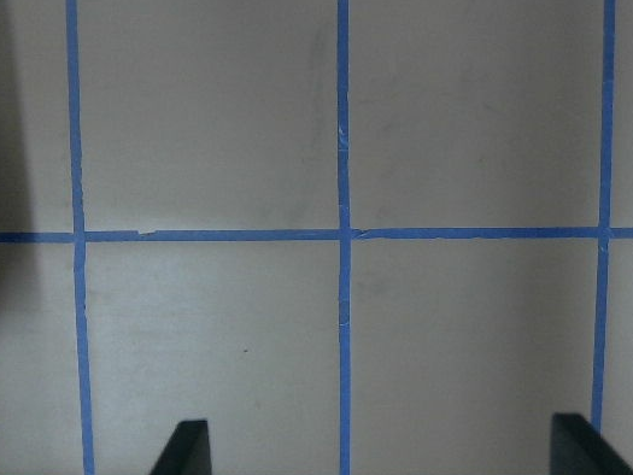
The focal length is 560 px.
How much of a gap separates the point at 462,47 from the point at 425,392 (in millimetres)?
319

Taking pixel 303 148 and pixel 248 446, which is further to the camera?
pixel 248 446

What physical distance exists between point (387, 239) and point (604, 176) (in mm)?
205

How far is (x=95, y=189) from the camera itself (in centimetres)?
51.8

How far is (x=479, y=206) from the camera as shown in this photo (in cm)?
50.3

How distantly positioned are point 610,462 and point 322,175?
0.407 meters

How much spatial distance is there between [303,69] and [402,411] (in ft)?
1.083

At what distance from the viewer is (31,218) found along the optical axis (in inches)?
20.61

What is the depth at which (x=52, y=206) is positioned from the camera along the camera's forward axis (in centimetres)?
52.2

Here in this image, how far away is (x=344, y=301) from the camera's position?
20.41 inches

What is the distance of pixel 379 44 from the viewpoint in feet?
1.612

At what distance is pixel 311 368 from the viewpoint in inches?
20.74

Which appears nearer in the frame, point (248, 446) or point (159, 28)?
point (159, 28)

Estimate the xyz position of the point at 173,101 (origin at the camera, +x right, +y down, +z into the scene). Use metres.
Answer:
(-0.129, -0.123, 0.506)

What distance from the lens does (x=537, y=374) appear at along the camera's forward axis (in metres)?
0.517

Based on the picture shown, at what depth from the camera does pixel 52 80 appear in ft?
1.670

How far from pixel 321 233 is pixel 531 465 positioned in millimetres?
298

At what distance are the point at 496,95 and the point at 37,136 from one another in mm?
417

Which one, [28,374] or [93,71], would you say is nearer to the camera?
[93,71]

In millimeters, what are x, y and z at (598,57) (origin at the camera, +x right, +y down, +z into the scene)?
(252, -161, 483)

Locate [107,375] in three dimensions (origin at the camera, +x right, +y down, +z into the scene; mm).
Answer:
(-196, 130, 537)
